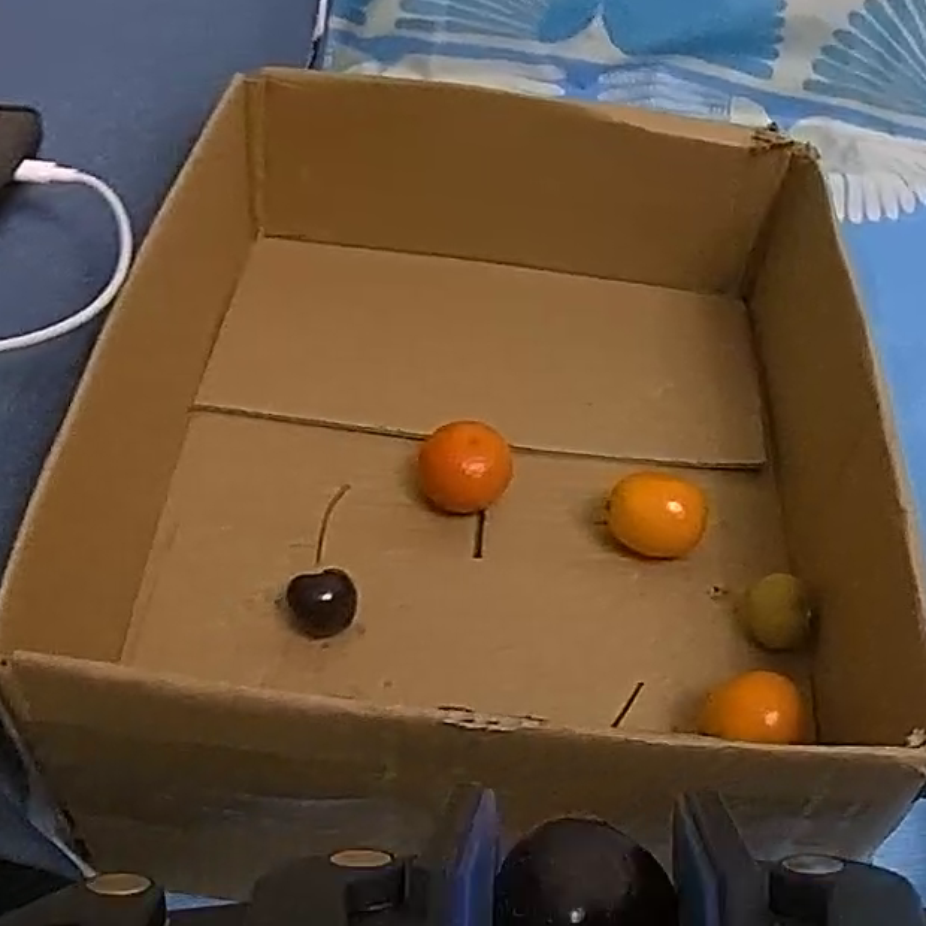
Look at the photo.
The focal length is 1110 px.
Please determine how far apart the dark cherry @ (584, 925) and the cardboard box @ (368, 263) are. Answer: 47.8 centimeters
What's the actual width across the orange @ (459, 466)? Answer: 3.9 centimeters
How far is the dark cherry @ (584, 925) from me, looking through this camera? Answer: 12.2 centimeters
